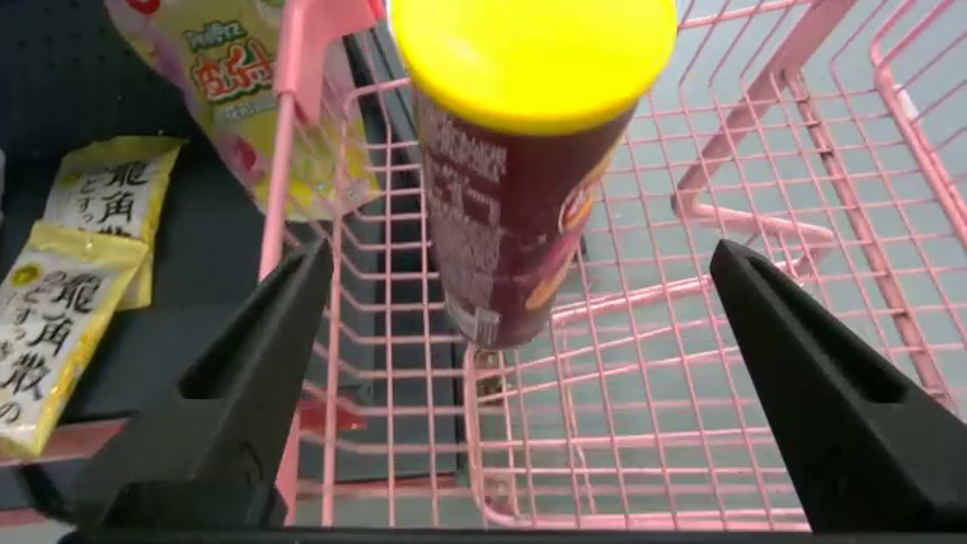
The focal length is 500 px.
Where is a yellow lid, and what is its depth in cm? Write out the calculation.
Location: (535, 67)
Edge pixels: (408, 67), (662, 67)
Span in pixels = 662 − 408 = 254 px
Real span ≈ 5.7 cm
Depth = focal length × real span ÷ span in pixels = 500 × 5.7 ÷ 254 = 11.2 cm
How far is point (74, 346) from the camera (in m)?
0.411
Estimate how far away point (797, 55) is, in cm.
37.4
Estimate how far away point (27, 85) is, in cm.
45.8
